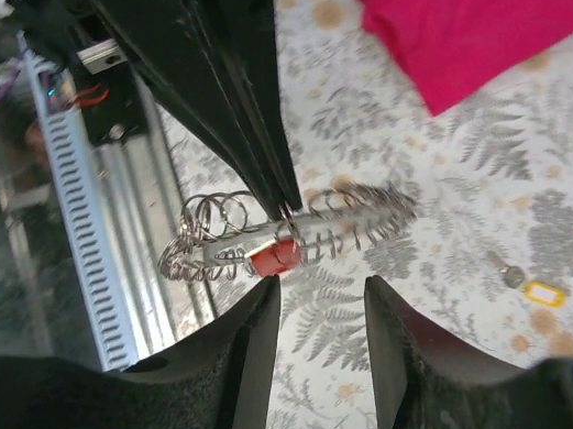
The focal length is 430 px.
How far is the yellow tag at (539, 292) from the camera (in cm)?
52.0
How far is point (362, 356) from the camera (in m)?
0.48
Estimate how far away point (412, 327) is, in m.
0.10
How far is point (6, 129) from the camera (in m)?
0.50
